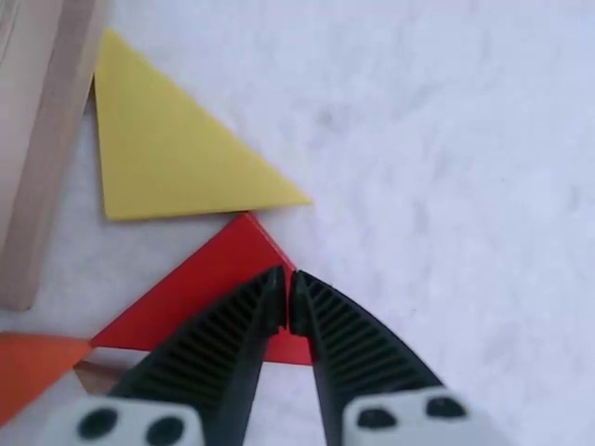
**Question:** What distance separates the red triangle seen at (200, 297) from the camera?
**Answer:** Around 14.3 cm

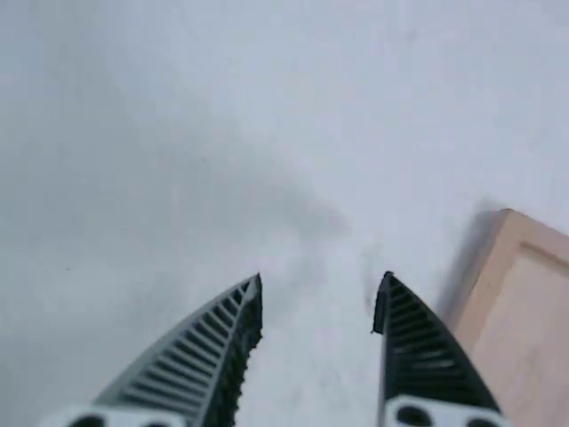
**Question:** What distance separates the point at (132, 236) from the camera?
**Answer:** Around 16.1 cm

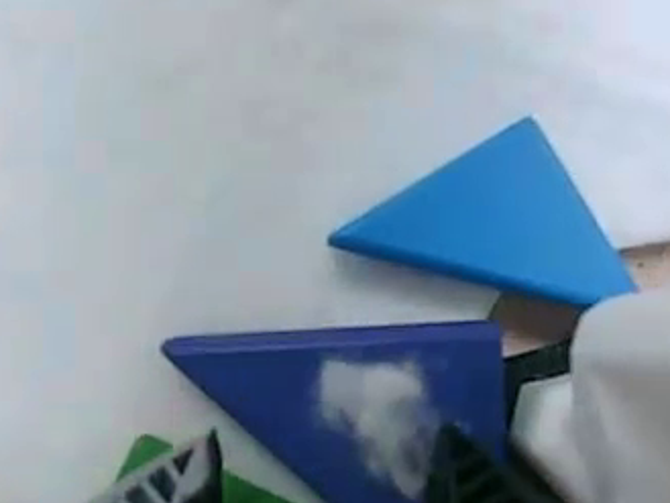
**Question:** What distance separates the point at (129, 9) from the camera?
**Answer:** Around 14.9 cm

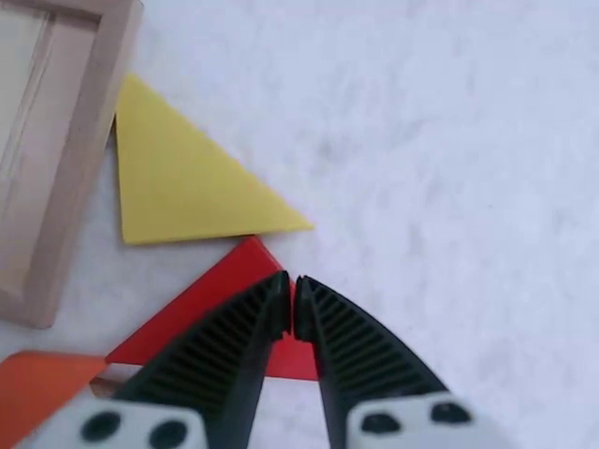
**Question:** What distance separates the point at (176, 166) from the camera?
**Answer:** Around 15.5 cm

